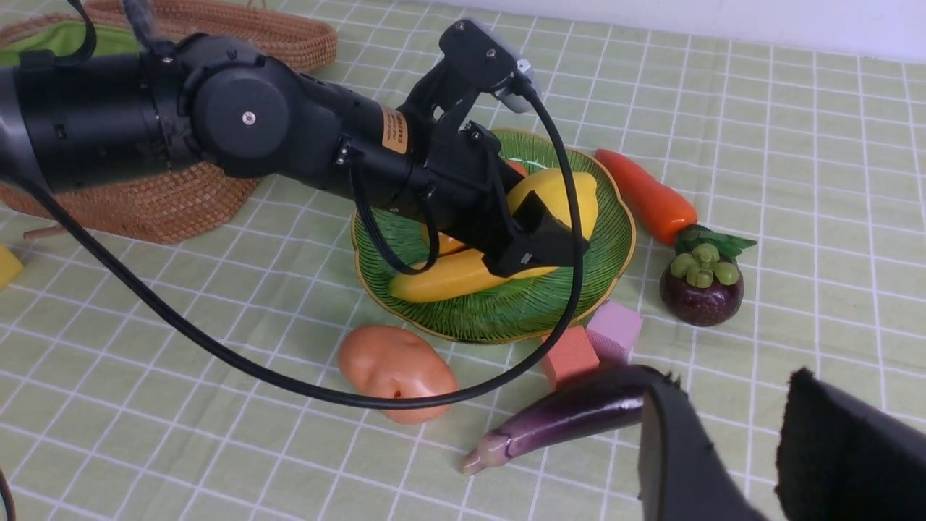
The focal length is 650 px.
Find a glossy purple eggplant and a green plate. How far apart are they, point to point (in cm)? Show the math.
Glossy purple eggplant: pixel (589, 407), depth ≈ 47.3 cm
Green plate: pixel (509, 313), depth ≈ 56.7 cm
Difference across the image ≈ 8.2 cm
Depth difference = 56.7 − 47.3 = 9.4 cm
Straight-line distance = √(difference across the image² + depth difference²) = √(8.2² + 9.4²) = 12.5 cm
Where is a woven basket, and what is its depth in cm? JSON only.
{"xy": [162, 208], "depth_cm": 59.1}
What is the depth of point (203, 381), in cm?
54.2
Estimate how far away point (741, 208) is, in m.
0.64
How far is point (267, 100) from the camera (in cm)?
31.8
